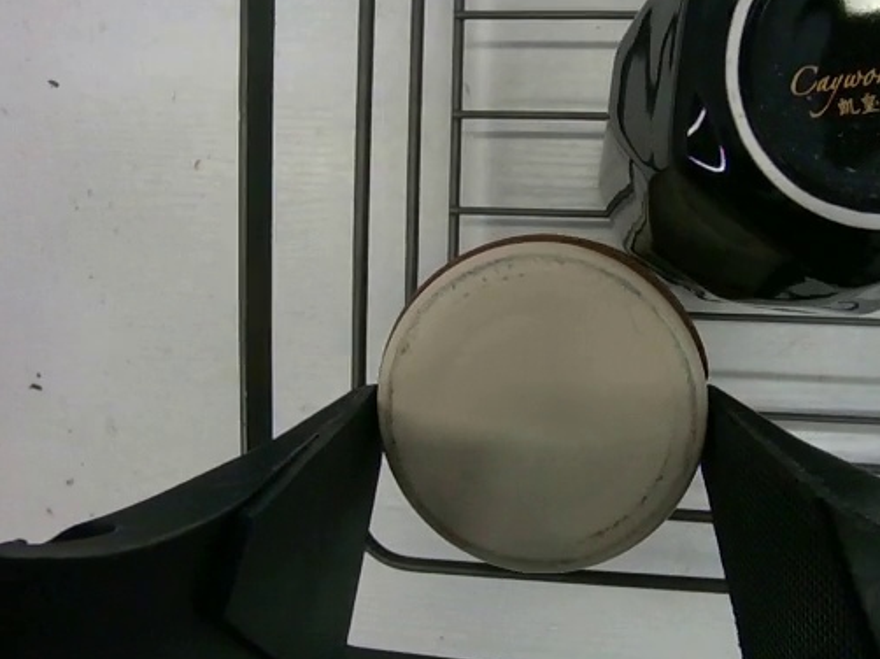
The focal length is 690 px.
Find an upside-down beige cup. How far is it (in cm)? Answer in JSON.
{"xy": [539, 402], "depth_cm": 13.0}
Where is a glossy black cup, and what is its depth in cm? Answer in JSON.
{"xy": [845, 90], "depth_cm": 9.5}
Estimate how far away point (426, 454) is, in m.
0.133
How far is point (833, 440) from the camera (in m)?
0.234
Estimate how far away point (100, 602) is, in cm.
5.7
